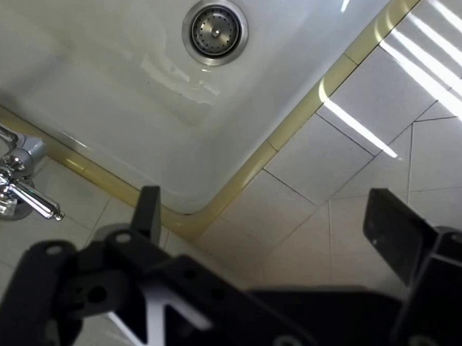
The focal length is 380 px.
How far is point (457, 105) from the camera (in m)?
0.485
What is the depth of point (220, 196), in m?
0.616
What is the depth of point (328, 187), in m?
0.567
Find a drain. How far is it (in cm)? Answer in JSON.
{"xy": [215, 23], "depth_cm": 65.0}
